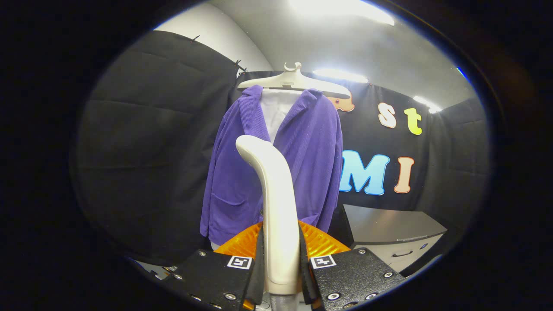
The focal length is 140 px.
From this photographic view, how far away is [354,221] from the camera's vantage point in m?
0.391

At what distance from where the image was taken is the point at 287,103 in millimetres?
366

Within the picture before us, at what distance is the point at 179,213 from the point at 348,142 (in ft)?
3.930

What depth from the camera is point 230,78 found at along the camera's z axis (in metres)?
1.024

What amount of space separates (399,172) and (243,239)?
1.063 meters

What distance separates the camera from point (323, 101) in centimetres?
33.0

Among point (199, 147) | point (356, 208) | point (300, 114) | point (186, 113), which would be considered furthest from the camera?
point (199, 147)

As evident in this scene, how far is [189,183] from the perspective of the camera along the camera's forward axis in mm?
748

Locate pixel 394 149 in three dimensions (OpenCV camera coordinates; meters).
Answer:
(0.793, -0.095, 0.752)

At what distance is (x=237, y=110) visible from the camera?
0.368 m

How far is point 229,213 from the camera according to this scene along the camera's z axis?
0.351 metres

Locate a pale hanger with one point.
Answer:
[293,82]

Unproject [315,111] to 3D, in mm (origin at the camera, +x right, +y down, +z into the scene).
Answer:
(86, -143, 328)

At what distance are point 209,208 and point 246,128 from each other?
30.0 centimetres

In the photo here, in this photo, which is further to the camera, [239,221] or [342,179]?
[342,179]

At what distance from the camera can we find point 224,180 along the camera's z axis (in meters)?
0.366

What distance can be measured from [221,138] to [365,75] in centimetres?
340.6

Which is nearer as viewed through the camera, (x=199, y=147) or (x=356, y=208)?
(x=356, y=208)
